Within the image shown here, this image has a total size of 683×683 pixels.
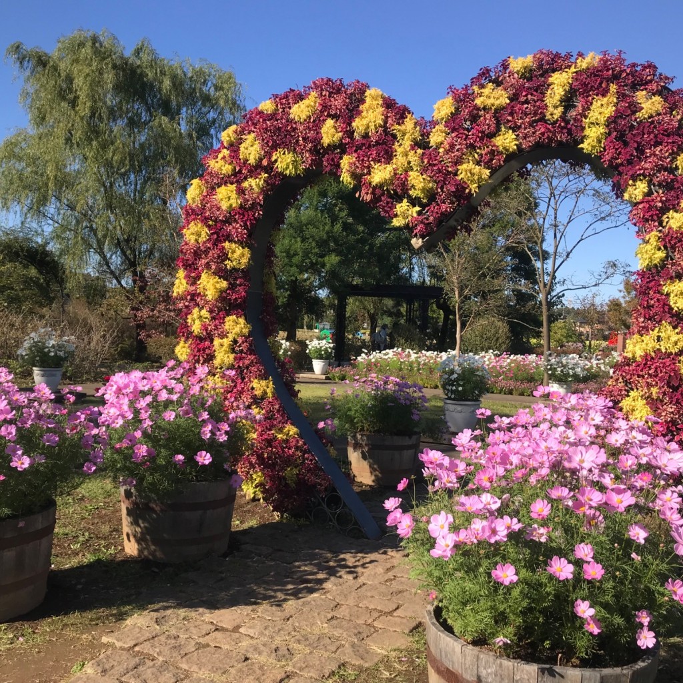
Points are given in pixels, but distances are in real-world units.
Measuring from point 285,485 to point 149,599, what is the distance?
5.30ft

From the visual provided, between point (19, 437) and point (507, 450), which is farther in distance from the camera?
point (19, 437)

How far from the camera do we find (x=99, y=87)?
1747cm

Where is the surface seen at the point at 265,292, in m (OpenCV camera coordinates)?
(-0.67, -0.43, 5.58)

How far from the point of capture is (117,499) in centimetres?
551

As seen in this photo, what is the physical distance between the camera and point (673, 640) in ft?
9.79

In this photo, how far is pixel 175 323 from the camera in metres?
15.8

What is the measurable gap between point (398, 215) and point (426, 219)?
20 centimetres

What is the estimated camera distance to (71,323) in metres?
16.0

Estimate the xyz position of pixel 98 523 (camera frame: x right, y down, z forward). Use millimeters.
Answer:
(-1807, 1356, 4734)

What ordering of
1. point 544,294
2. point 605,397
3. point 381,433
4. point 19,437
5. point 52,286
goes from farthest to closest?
point 52,286, point 544,294, point 381,433, point 605,397, point 19,437

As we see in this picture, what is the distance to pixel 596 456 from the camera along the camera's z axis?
2371 millimetres

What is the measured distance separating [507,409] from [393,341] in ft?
45.5

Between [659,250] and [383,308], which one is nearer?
[659,250]

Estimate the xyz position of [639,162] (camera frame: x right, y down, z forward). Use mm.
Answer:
(1670, -1004, 3570)

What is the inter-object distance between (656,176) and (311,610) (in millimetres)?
2988

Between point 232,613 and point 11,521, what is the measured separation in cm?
116

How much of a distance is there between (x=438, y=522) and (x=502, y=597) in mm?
313

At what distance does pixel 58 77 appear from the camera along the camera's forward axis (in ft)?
57.5

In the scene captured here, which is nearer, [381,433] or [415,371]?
[381,433]

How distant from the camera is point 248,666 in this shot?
8.89 ft

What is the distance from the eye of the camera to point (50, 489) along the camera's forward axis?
3234 millimetres

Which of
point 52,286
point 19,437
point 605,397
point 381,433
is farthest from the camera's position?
point 52,286
